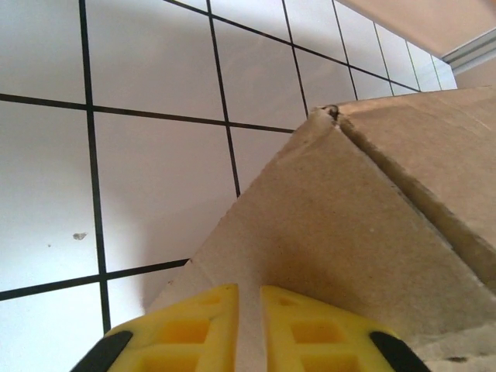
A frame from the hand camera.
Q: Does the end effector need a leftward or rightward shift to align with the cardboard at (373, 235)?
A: Right.
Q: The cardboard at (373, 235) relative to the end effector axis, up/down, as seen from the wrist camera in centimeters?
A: Up: 3.4 cm.
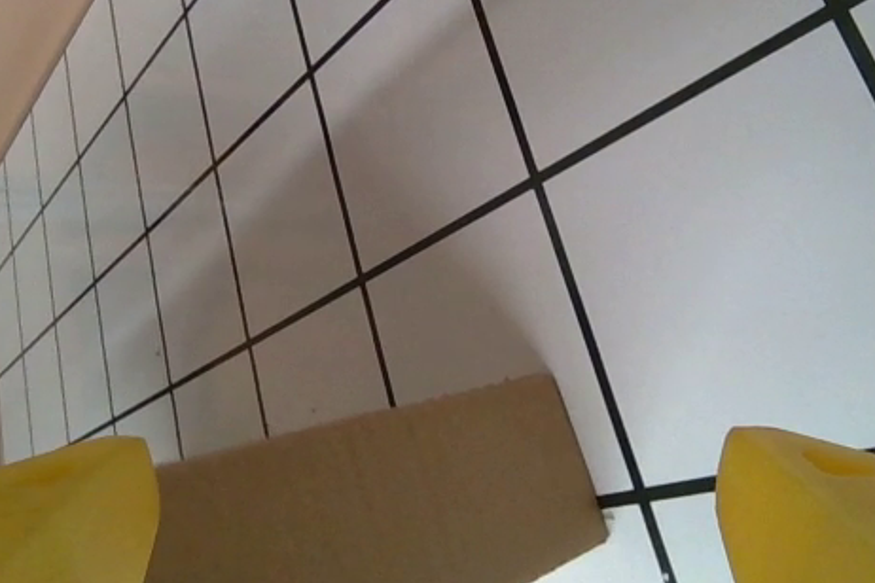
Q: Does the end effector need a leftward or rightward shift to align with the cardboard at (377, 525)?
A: Left.
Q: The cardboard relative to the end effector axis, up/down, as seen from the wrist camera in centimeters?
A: Down: 7.8 cm.
